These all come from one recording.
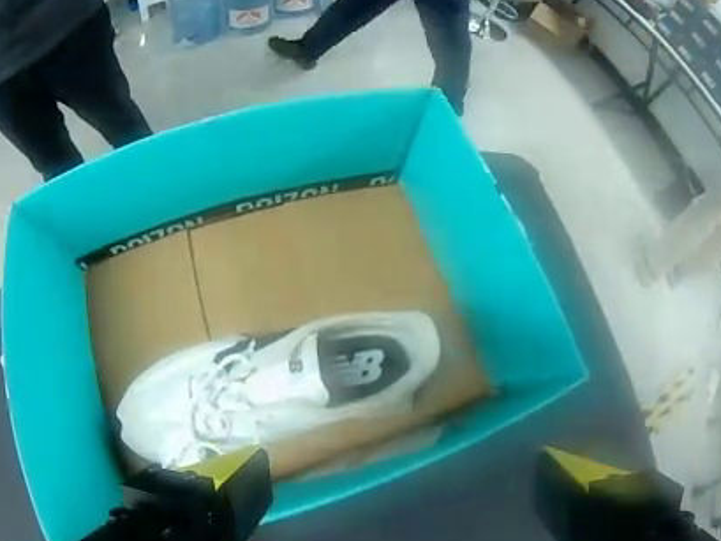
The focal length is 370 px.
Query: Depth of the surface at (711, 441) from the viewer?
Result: Maybe 115.7 cm.
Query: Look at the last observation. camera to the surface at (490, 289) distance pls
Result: 32.3 cm or so.
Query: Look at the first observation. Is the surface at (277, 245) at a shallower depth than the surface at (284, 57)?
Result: Yes
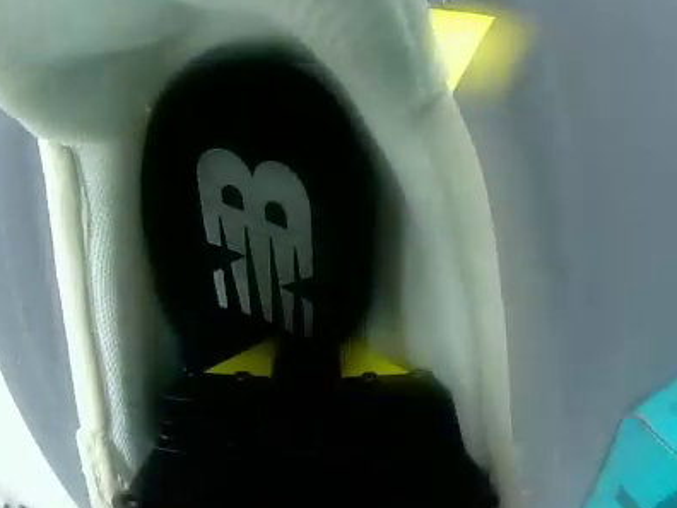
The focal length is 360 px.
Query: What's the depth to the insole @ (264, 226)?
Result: 9.3 cm or so.
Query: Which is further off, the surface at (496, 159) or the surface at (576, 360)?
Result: The surface at (576, 360) is the farther one.
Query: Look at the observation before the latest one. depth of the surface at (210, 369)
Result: The surface at (210, 369) sits about 27.1 cm away.
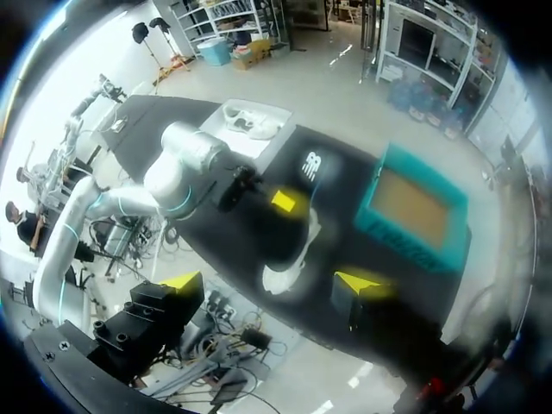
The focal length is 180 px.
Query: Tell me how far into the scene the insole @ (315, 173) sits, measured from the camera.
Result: Close to 30.2 cm.
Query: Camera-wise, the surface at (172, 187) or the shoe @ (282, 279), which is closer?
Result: The surface at (172, 187) is the nearer one.
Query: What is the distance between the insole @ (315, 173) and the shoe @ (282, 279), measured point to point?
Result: Roughly 33.8 cm.
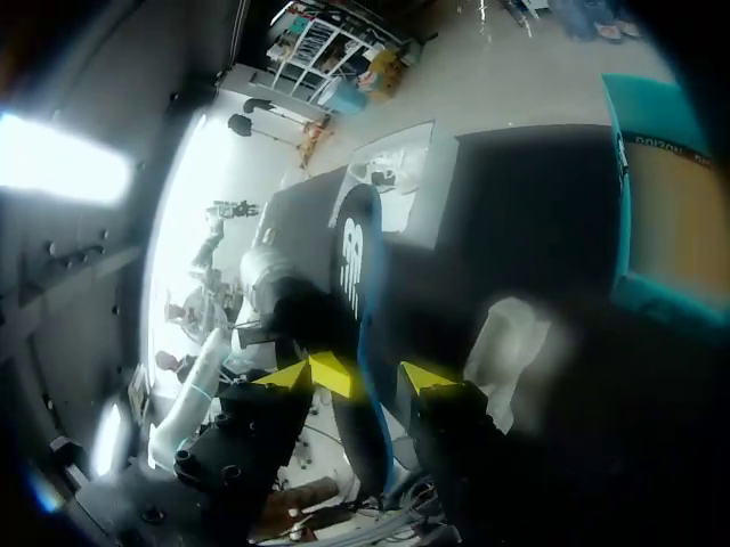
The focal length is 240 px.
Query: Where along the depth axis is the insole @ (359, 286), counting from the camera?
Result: Looks like 13.0 cm.
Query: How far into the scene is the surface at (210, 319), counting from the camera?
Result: Its depth is about 164.1 cm.
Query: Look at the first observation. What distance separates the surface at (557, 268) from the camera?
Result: Approximately 44.0 cm.
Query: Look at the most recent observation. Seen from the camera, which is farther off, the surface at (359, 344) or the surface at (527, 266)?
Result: The surface at (527, 266) is the farther one.
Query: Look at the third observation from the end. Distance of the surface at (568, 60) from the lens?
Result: That's 11.5 cm.
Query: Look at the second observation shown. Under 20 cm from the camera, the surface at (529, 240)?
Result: Yes
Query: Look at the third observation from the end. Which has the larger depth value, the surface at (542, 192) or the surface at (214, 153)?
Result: The surface at (542, 192) is more distant.
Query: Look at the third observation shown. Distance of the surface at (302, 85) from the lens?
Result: Its depth is about 205.0 cm.
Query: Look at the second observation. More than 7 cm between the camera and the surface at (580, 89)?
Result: Yes
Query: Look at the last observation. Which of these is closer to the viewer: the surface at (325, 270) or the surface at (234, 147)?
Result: Closer: the surface at (325, 270)
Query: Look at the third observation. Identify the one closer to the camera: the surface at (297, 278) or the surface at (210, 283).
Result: Looks like the surface at (297, 278).
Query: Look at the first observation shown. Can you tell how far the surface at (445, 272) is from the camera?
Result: Maybe 39.9 cm.
